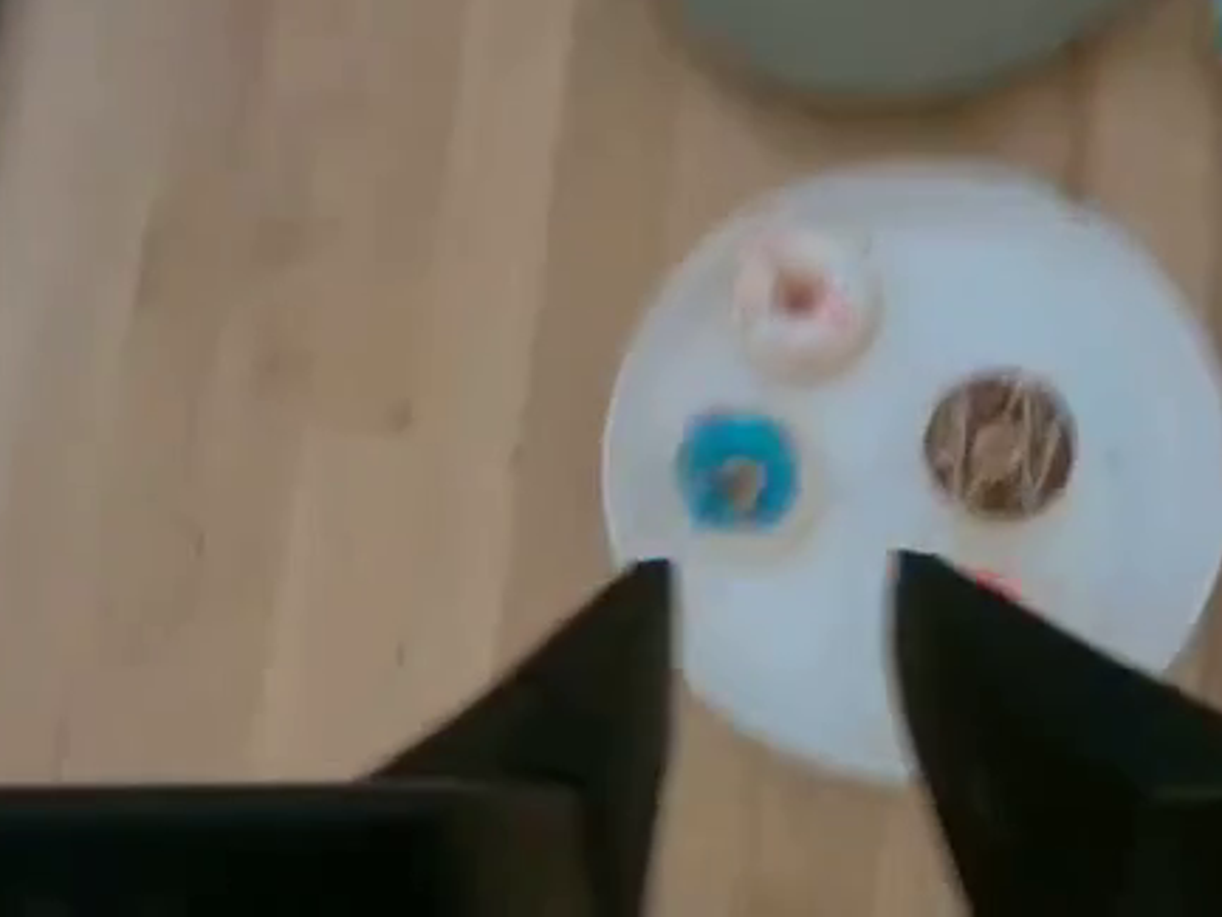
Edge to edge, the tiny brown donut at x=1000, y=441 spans 0.049 m.
